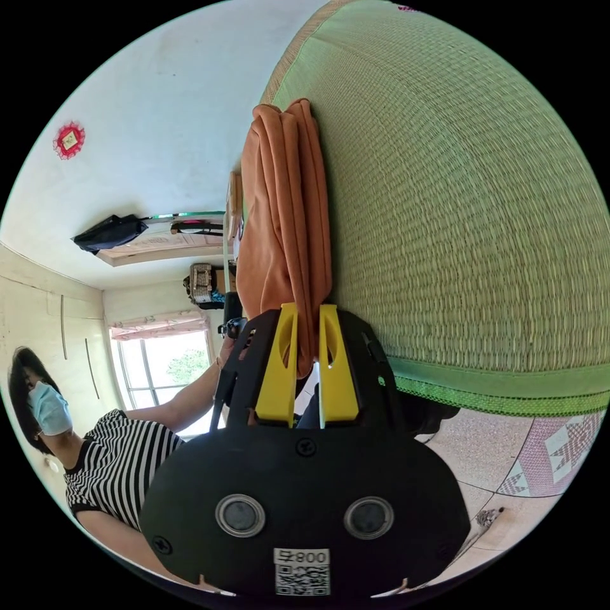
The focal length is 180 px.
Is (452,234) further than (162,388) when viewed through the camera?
No

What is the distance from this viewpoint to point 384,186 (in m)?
0.104

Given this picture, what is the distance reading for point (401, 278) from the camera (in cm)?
10.4

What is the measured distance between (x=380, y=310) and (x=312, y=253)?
6.8cm

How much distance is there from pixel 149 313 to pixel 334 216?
11.145 feet

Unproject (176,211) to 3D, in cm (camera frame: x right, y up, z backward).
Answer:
(-101.3, 75.6, -102.1)

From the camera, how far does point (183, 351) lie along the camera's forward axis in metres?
2.596

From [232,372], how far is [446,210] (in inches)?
5.27

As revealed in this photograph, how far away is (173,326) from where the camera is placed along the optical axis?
248.4cm

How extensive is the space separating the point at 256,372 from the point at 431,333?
94 millimetres

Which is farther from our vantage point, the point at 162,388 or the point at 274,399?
the point at 162,388

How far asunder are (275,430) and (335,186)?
19.4 centimetres

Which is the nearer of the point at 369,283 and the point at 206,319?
the point at 369,283

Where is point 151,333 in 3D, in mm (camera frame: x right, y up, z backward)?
(-2626, -395, -2287)

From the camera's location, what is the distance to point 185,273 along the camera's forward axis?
7.793 ft

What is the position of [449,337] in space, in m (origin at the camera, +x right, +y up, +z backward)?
(0.075, -0.015, -0.077)

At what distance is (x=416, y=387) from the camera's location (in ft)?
0.312

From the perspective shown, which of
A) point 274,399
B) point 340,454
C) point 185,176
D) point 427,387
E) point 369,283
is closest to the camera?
point 340,454

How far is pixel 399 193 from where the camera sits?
0.094 meters

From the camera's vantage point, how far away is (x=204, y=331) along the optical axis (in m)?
2.715

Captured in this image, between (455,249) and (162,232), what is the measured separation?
1.948 meters

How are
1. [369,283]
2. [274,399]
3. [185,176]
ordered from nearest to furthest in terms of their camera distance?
1. [274,399]
2. [369,283]
3. [185,176]

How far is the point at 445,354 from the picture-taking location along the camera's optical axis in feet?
0.257
